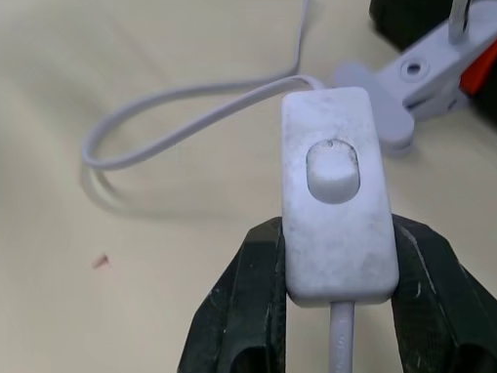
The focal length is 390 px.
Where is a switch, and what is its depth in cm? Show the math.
Pixel: (337, 193)
Edge pixels: (306, 172), (359, 170)
Size in the image = √((359 - 306)² + (172 - 170)²) = 53 px
Actual size ≈ 1.2 cm
Depth = focal length · actual size / size in the image = 390 · 1.2 / 53 = 8.8 cm
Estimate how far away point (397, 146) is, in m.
0.240
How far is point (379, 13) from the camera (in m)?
0.319
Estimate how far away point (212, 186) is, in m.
0.197
